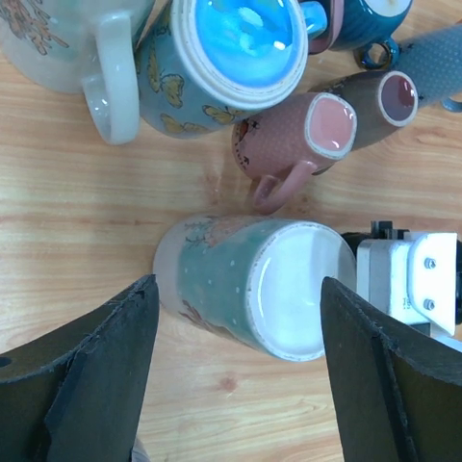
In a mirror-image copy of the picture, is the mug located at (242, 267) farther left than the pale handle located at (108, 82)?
Yes
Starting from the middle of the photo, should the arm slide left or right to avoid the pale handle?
Right
